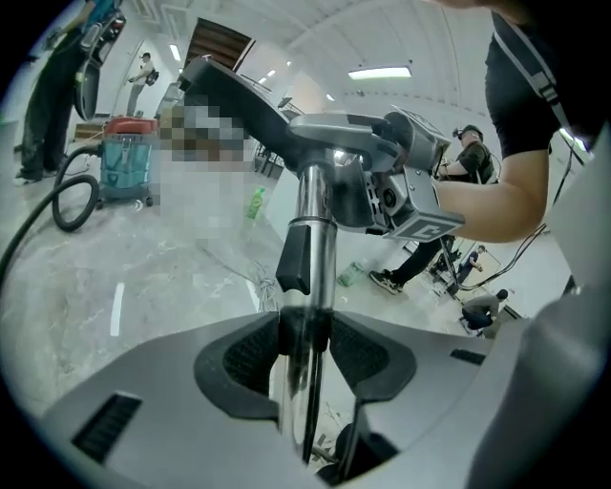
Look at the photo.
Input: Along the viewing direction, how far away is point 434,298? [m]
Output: 1.629 m
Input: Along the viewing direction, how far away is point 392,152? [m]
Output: 0.112 m
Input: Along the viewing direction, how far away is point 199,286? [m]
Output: 0.412 m
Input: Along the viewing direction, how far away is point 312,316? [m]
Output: 0.092 m
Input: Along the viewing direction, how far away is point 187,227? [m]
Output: 0.590 m
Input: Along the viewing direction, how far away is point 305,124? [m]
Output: 0.108 m
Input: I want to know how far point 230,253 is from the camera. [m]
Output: 0.617 m
